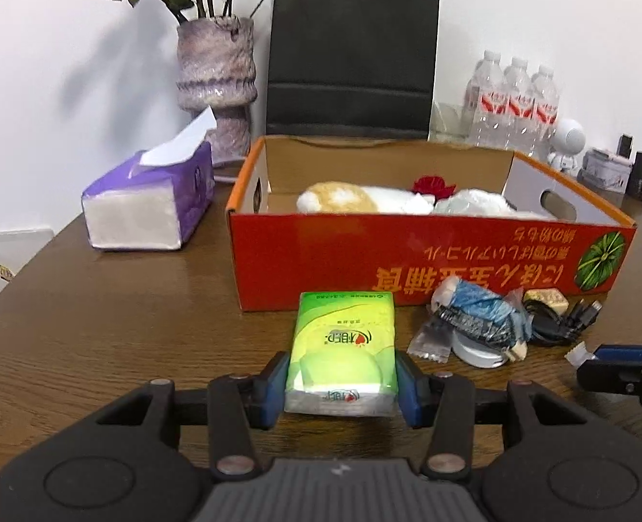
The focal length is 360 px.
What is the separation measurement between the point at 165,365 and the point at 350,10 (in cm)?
52.2

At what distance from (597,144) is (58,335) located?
39.38 inches

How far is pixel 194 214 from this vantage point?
336 mm

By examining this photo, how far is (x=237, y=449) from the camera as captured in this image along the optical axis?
64mm

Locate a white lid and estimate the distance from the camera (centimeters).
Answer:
(482,357), 18.6 centimeters

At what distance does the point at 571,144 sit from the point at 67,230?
33.80 inches

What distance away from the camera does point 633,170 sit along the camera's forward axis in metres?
0.575

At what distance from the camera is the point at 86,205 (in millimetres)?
274

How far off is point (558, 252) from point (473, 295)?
0.098 meters

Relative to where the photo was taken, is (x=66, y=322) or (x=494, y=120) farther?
(x=494, y=120)

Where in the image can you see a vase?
(217, 77)

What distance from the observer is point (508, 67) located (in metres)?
0.559

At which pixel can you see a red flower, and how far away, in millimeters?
(434, 186), 374 millimeters

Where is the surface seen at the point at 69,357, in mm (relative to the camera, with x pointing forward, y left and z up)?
(188, 167, -62)

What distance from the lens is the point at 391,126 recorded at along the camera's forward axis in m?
0.527

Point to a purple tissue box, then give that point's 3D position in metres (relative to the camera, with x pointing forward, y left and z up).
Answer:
[152, 198], at (0.278, 0.143, 0.053)

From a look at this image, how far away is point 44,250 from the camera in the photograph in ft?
1.015

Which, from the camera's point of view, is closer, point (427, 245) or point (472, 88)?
point (427, 245)

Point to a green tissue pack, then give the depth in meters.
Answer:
(345, 333), 0.162 meters

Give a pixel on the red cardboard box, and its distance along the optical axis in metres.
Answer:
(422, 256), 0.219 metres

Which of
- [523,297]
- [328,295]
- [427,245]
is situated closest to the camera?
[328,295]

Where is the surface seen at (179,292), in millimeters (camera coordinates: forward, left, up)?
(254, 106, -23)

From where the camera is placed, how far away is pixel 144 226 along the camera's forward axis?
29.0cm
